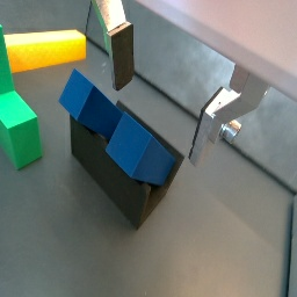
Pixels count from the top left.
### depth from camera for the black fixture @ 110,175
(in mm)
It's 197 mm away.

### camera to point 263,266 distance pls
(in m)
Maybe 0.207 m.

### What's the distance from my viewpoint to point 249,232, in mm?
I'd estimate 232 mm.

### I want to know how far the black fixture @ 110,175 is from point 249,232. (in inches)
Just about 7.3 in.

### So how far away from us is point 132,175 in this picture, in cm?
14.4 cm from the camera.

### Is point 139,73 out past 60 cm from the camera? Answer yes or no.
no

